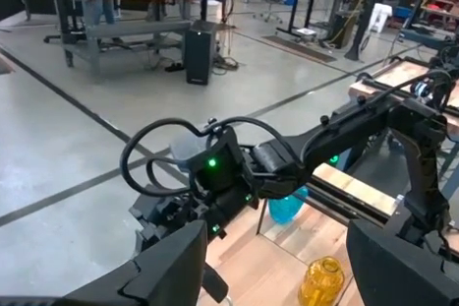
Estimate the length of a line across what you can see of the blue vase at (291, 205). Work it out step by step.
Actual span: about 8.4 cm
Opposite edges: (270, 214), (303, 201)
Apparent span = sqrt((303 - 270)^2 + (214 - 201)^2) = 35 px
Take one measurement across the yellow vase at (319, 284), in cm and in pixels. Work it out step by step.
Actual span: about 6.0 cm
Opposite edges: (303, 277), (339, 292)
Apparent span = sqrt((339 - 303)^2 + (292 - 277)^2) = 39 px
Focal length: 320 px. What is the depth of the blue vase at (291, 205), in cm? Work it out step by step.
Depth = focal length * actual span / apparent span = 320 * 8.4 / 35 = 76.8 cm
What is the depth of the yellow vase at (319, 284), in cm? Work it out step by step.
Depth = focal length * actual span / apparent span = 320 * 6.0 / 39 = 49.2 cm
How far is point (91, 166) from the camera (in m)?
2.201
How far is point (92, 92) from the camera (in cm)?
312.3
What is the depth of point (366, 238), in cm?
9.1
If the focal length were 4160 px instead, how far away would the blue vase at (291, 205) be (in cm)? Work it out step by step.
Depth = focal length * actual span / apparent span = 4160 * 8.4 / 35 = 998.4 cm
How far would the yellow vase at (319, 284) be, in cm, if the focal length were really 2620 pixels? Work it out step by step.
Depth = focal length * actual span / apparent span = 2620 * 6.0 / 39 = 403.1 cm
